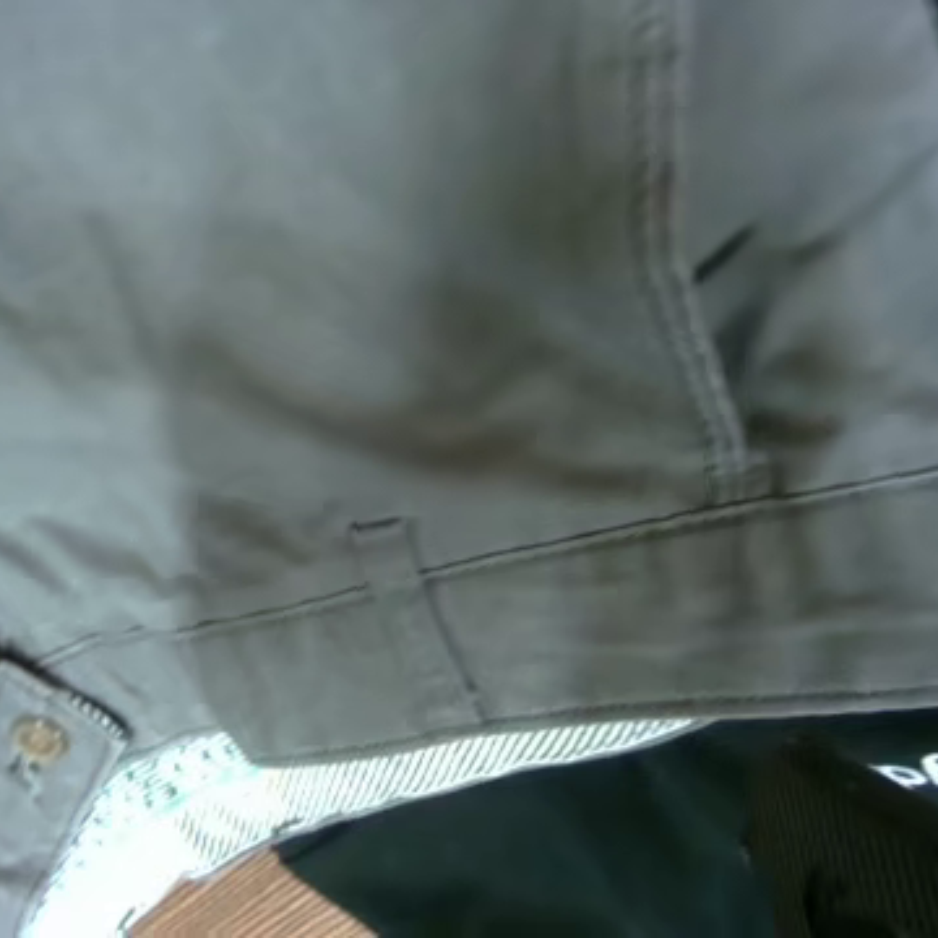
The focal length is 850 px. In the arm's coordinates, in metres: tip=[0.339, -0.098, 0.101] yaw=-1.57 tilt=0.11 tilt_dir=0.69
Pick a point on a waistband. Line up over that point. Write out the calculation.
Waistband: pixel (569, 626)
Where the gripper would land: (383, 469)
Error right in the picture ~ 0.042 m
Error up in the picture ~ -0.031 m
Picture right, in the arm's axes = (cos(yaw), sin(yaw)) = (cos(-1.57), sin(-1.57)) = (0.001, -1.000)
Picture up, in the arm's axes = (-sin(yaw), cos(yaw)) = (1.000, 0.001)
Move = error right * picture right + error up * picture up = 0.042 * (0.001, -1.000) + (-0.031) * (1.000, 0.001) = (-0.031, -0.042) m
Goal = tip + move = (0.339, -0.098) + (-0.031, -0.042) = (0.308, -0.140) m
Distance to move = sqrt((-0.031)**2 + (-0.042)**2) = 0.052 m
Lined up before moving (within 0.02 m)? 0.052 >= 0.02, so no
